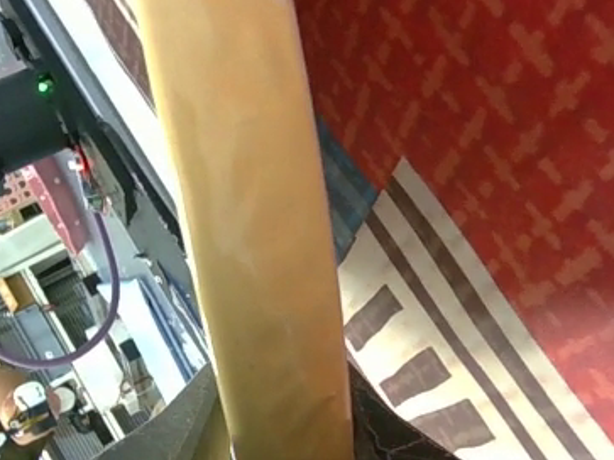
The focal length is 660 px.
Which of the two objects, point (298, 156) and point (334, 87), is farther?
point (334, 87)

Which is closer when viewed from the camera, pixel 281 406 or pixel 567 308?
pixel 281 406

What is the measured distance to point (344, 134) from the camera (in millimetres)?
183

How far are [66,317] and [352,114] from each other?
3.087 meters

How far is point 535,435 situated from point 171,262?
322 mm

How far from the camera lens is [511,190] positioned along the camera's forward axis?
137 mm

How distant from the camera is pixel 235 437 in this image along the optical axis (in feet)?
0.299

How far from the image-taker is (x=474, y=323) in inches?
6.70

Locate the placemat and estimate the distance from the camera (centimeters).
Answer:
[591,139], 11.5 centimeters

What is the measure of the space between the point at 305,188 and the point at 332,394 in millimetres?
30

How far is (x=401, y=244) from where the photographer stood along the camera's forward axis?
184 mm

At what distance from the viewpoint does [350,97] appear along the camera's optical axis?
17.2cm

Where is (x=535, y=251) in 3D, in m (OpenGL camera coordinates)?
(0.047, -0.005, -0.138)

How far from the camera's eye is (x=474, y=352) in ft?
0.580

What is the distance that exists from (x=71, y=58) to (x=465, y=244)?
0.369 m

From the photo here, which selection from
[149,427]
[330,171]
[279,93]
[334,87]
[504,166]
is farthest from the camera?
[330,171]

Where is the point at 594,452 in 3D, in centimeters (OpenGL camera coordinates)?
(6.7, -5.2, -15.1)

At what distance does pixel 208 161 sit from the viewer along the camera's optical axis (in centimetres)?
7.6
